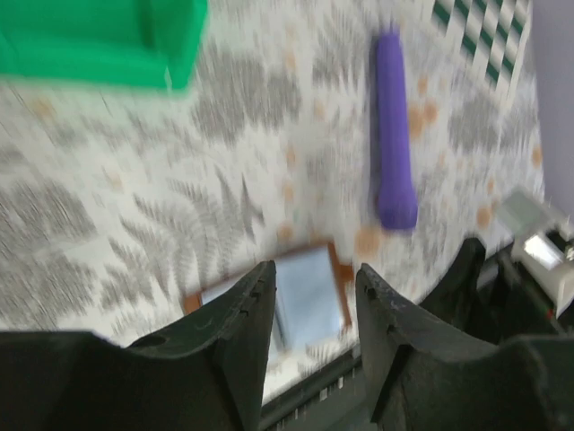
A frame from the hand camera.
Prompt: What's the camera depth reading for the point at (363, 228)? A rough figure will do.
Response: 45 centimeters

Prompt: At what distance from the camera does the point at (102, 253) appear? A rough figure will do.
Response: 30 centimeters

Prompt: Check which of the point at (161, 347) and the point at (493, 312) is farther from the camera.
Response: the point at (493, 312)

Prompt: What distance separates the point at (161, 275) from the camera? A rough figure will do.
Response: 33 centimeters

